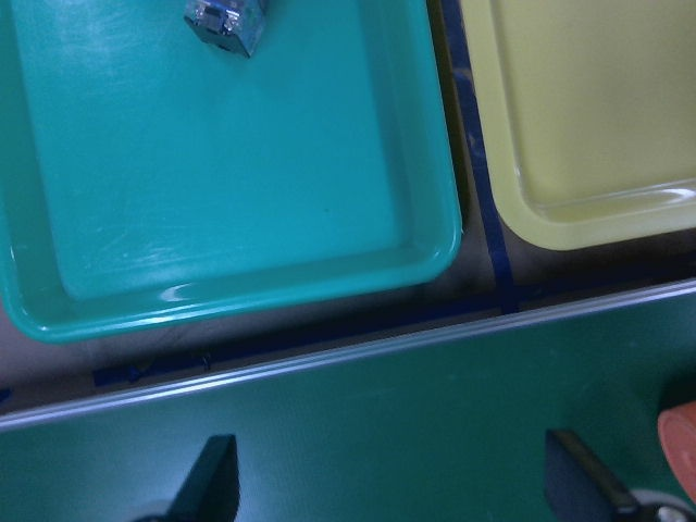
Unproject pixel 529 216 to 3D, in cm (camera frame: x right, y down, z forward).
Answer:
(9.1, -2.1, 26.2)

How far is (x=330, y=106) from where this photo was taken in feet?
0.936

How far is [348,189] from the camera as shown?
28.8cm

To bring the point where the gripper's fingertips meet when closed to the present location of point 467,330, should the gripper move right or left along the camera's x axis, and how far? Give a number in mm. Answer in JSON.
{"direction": "right", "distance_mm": 41}

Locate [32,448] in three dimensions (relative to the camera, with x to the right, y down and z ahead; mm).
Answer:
(-150, 89, 232)

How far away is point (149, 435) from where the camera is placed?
23.1 centimetres

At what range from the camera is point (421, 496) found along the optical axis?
23.0 cm

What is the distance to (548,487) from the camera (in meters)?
0.145

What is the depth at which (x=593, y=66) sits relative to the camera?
0.928 ft

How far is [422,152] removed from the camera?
0.273m

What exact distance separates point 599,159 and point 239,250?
0.698 ft

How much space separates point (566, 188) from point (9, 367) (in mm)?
343

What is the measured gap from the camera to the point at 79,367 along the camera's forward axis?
11.71 inches

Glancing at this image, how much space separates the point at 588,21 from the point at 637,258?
0.451 ft

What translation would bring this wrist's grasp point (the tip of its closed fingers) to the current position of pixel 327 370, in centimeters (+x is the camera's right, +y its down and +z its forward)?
(-2.3, -0.9, 6.8)

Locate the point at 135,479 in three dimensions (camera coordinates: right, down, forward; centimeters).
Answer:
(-10.1, 10.2, 23.2)

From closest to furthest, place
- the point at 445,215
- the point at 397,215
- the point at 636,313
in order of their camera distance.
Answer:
the point at 636,313
the point at 445,215
the point at 397,215

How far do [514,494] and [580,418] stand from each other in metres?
0.046

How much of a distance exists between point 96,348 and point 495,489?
233mm

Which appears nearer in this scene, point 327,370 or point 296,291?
point 327,370

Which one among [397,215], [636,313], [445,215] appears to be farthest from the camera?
[397,215]

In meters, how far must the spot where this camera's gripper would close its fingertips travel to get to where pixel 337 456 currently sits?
0.079

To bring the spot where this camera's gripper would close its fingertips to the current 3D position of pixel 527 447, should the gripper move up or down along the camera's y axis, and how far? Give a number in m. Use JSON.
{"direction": "down", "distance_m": 0.026}

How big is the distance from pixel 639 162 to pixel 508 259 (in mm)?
92

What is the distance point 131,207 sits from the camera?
0.954 ft

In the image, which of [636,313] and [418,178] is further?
[418,178]

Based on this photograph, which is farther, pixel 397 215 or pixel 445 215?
pixel 397 215
